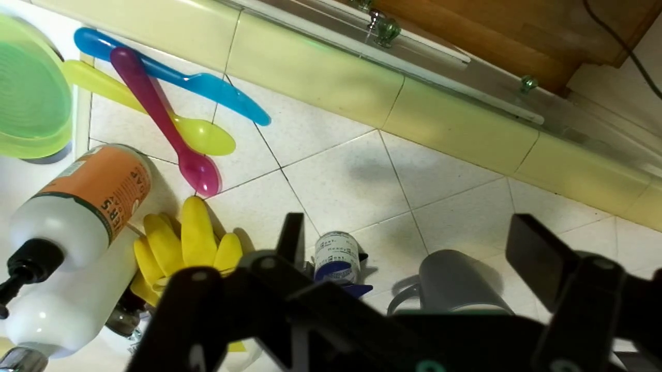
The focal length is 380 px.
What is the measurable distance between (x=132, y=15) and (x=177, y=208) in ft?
0.64

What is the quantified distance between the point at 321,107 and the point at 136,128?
0.18 metres

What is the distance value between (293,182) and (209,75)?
0.14m

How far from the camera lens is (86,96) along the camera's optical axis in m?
0.35

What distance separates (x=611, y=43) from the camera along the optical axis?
1.22m

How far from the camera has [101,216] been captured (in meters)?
0.30

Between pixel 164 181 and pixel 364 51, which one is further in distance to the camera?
pixel 364 51

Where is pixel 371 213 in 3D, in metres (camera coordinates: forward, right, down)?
(0.430, 0.042, 0.029)

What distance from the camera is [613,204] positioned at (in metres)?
0.43

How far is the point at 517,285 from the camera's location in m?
0.50

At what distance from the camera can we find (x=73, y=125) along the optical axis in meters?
0.39

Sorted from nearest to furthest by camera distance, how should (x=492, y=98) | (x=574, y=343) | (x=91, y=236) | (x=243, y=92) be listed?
(x=574, y=343) → (x=91, y=236) → (x=243, y=92) → (x=492, y=98)

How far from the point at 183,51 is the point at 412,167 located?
0.24m

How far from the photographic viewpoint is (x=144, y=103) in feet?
1.11

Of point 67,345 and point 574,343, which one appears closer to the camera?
point 574,343

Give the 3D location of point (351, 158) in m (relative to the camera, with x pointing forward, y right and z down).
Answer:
(0.393, 0.018, -0.030)

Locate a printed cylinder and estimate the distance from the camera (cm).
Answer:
[336,252], 40.9 cm

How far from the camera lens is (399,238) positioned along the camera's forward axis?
450 mm
